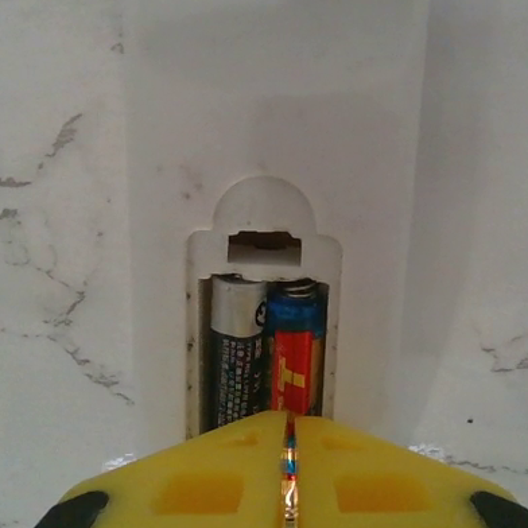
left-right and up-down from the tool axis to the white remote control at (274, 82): left: 0.3 cm, up: 5.9 cm
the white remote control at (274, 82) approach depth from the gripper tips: 1.2 cm
